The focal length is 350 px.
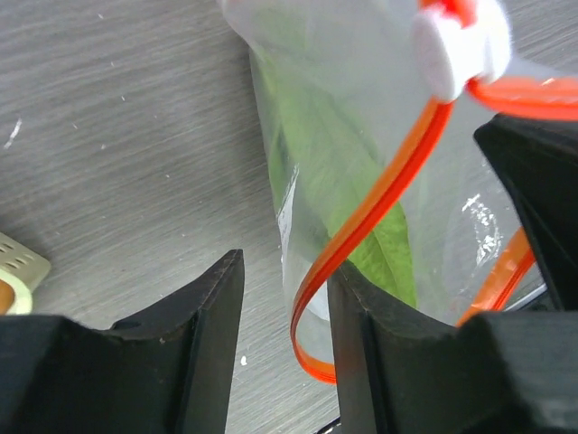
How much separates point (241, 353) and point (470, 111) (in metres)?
0.36

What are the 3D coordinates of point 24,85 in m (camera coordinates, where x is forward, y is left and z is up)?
(0.263, 0.199, 0.100)

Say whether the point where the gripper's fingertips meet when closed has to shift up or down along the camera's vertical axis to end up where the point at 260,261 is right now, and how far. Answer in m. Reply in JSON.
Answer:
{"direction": "down", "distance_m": 0.024}

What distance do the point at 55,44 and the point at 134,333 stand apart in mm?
295

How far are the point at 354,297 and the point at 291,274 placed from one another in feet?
0.84

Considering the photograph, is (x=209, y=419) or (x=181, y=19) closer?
(x=209, y=419)

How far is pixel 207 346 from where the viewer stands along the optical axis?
8.2 cm

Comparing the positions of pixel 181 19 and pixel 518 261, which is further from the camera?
pixel 181 19

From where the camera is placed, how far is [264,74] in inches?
12.57

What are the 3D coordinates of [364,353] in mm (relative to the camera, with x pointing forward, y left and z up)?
(75, -16, -29)

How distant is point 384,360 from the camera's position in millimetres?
63

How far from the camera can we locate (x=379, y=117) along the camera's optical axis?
1.202 feet

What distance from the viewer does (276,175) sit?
1.099 ft

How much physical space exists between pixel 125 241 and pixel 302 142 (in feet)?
0.60

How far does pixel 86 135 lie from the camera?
27.9cm

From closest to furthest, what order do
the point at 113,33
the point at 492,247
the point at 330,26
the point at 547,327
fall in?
the point at 547,327
the point at 113,33
the point at 330,26
the point at 492,247

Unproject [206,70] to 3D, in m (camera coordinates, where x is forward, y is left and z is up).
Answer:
(0.304, 0.072, 0.127)

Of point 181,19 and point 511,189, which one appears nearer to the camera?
point 511,189

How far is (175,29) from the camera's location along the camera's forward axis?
29.3cm

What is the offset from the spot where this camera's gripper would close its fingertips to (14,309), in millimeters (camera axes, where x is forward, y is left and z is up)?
(54, 158, -36)

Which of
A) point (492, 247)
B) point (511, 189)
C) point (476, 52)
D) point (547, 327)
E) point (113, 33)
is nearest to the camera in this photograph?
point (547, 327)

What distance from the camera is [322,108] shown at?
349 mm

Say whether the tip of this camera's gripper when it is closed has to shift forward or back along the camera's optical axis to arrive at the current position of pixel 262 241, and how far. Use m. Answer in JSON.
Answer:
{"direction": "forward", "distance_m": 0.187}

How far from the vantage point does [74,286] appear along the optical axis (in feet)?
0.94

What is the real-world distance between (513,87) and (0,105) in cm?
32.6

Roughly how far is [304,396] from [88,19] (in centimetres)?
39.3

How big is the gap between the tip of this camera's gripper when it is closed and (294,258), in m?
0.20
